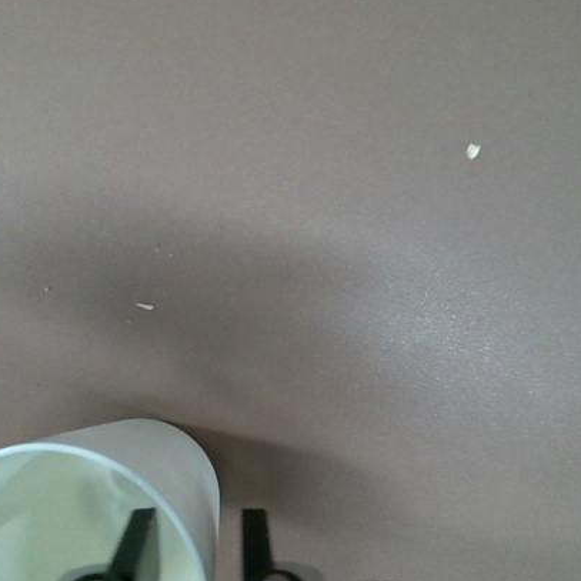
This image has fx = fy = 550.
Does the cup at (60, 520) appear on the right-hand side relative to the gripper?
no
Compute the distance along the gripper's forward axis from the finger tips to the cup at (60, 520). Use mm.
28 mm
